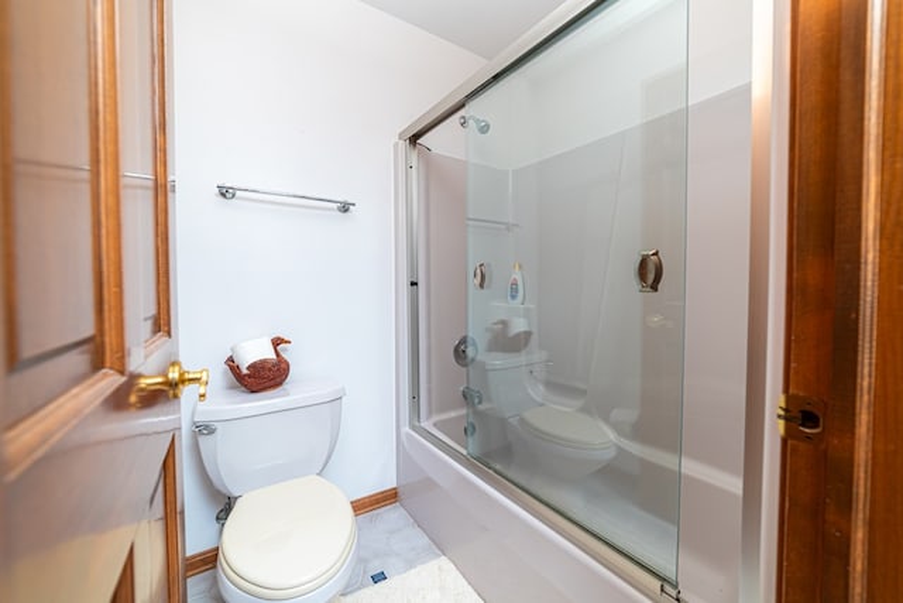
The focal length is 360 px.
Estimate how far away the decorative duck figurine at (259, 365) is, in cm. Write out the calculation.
Endpoints: (224, 364), (290, 364)
Physical size: about 23.7 cm
Apparent size = 290 - 224 = 66 px
Depth = focal length * physical size / apparent size = 360 * 23.7 / 66 = 129.3 cm
